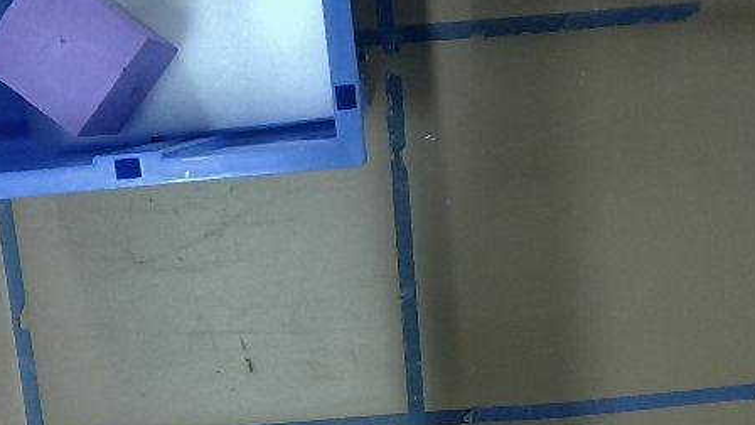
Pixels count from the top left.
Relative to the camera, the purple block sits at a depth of 37 cm.
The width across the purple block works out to 8 cm.
